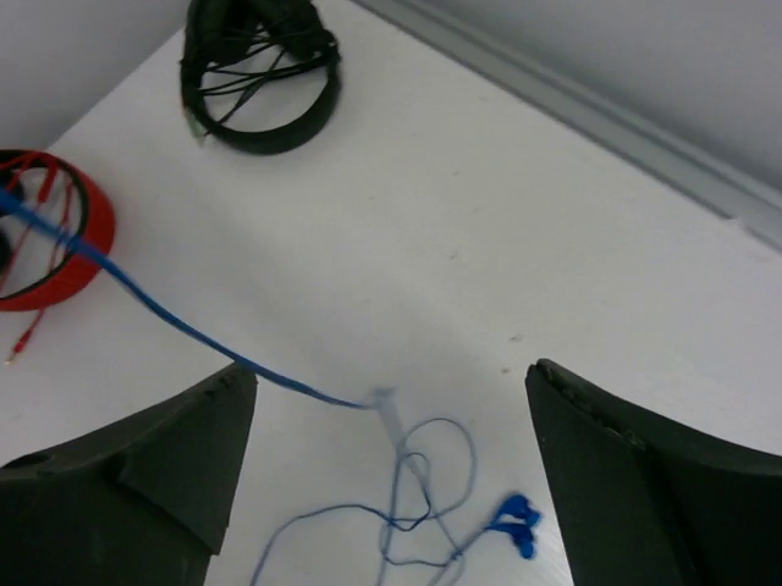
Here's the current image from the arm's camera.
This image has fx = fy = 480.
**Question:** What's the horizontal offset of the plug at [513, 519] from the tool tip in this view? Answer in a sentence.
**Answer:** Taken left-right from the claw, the plug at [513, 519] is located 84 mm right.

**Question:** What's the z-distance of the plug at [513, 519] from the camera? Answer in a sentence.
**Answer:** The distance from the camera to the plug at [513, 519] is 336 mm.

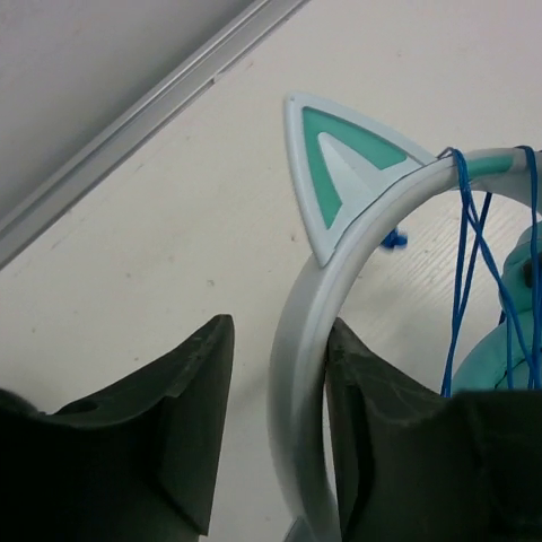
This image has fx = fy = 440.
**Question:** What's the horizontal offset of the raised rail from the tool tip in this view? Answer in a sentence.
**Answer:** Taken left-right from the claw, the raised rail is located 201 mm left.

**Question:** What's the z-distance of the raised rail from the camera? Answer in a sentence.
**Answer:** The distance from the camera to the raised rail is 465 mm.

